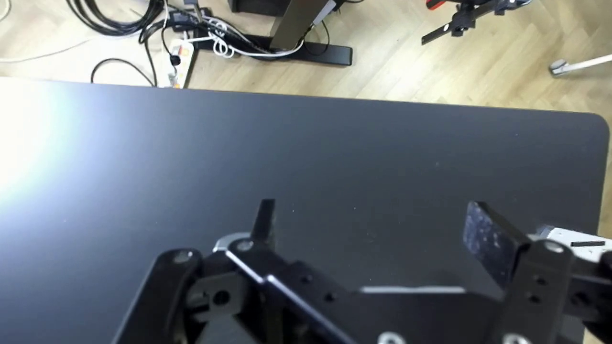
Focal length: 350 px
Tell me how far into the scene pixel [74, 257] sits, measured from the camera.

580 millimetres.

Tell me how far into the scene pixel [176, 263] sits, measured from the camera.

104 millimetres.

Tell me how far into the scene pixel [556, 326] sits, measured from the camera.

75 millimetres.

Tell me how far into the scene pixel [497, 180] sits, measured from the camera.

737 millimetres.

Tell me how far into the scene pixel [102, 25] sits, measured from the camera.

1224 millimetres.

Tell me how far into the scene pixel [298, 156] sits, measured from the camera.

643 millimetres.

